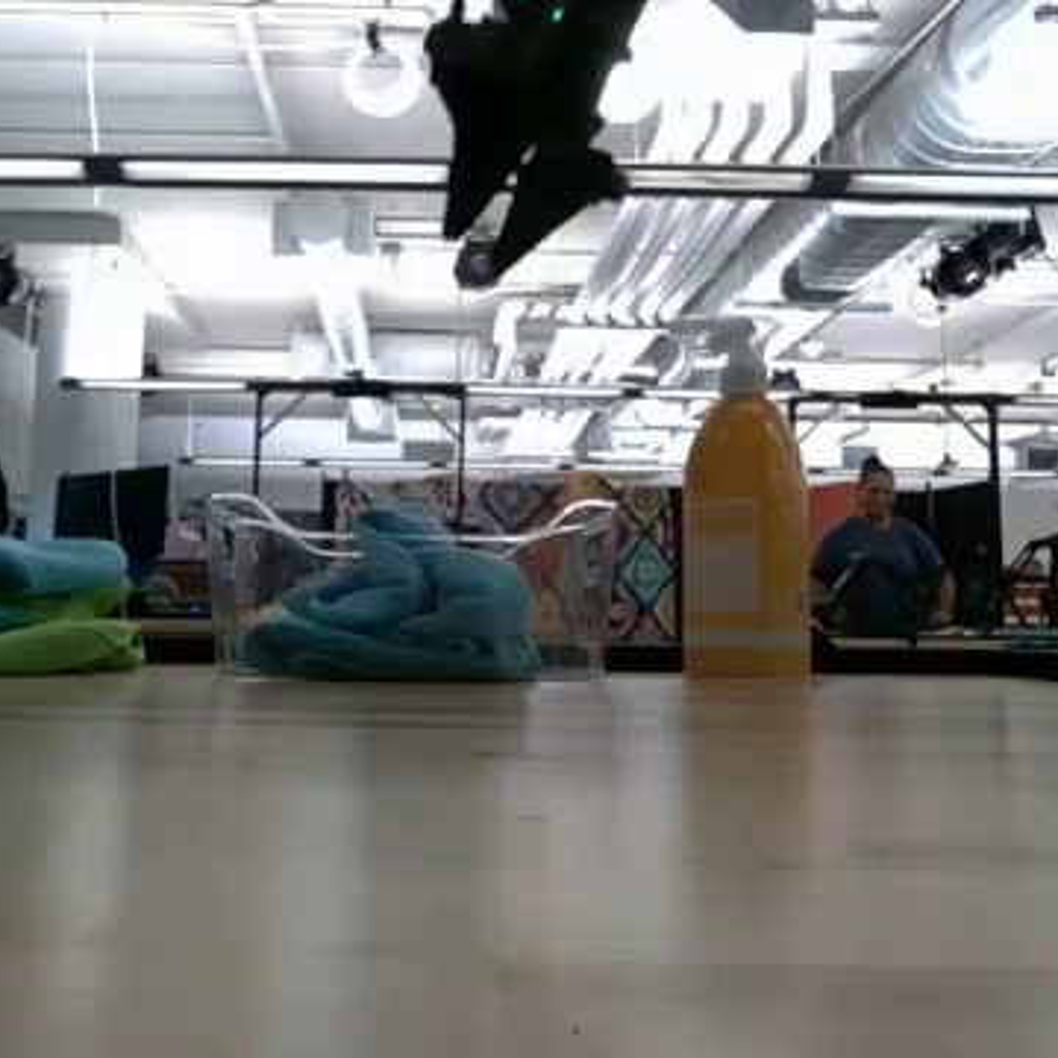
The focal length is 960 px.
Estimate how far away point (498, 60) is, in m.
0.481
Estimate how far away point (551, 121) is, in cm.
55.2
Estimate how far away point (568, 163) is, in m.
0.599
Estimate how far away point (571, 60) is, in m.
0.538
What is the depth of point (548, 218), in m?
0.597
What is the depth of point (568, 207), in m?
0.594
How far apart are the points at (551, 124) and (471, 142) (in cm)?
5.0
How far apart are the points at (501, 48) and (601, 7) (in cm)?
9.4
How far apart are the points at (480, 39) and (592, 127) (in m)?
0.107
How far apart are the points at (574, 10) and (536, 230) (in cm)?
12.2
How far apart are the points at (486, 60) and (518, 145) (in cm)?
5.4
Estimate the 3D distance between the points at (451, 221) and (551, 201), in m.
0.081
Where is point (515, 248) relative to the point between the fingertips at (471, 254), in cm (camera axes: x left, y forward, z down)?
-2.9, 1.7, -0.9
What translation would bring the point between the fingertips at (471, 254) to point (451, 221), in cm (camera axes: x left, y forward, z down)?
1.3, -3.0, -1.0
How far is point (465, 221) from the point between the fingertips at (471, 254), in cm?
3.8
